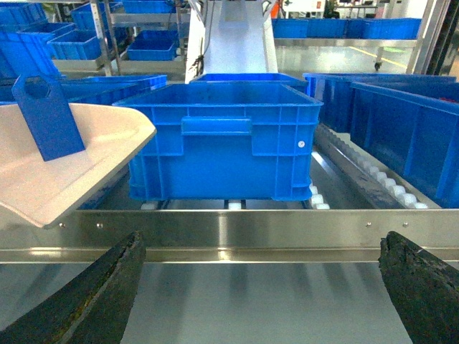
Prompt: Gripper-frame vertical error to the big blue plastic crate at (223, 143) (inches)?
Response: Down: 4.4 inches.

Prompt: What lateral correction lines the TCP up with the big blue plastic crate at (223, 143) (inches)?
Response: Left: 1.3 inches.

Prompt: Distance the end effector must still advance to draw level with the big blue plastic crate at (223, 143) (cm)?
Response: 34.4 centimetres.

